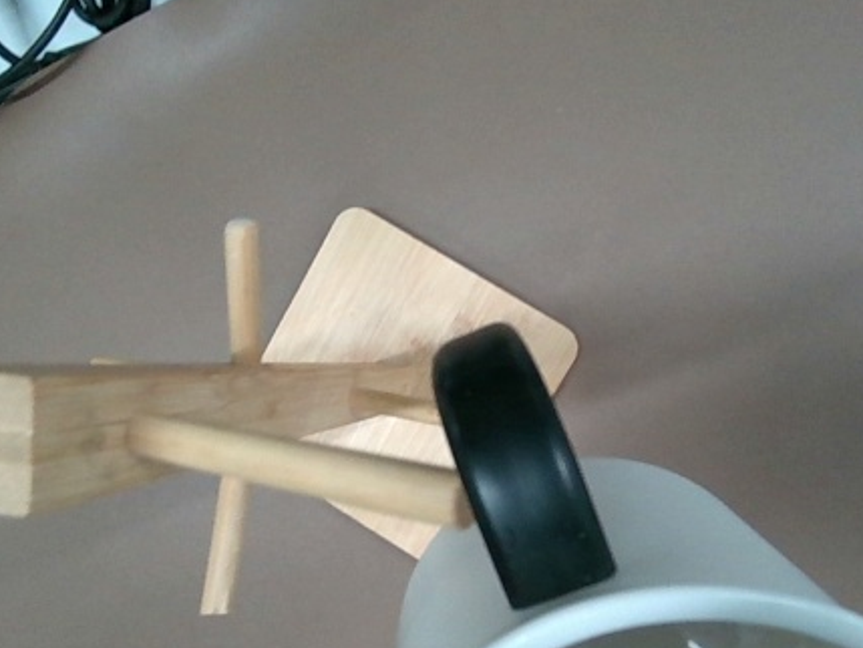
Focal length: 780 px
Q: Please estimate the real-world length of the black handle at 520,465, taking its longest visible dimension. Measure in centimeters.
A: 4.0 centimetres end to end.
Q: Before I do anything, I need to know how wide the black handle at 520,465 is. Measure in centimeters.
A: Just about 1.6 centimetres.
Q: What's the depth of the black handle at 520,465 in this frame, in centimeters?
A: 10.8 centimetres or so.
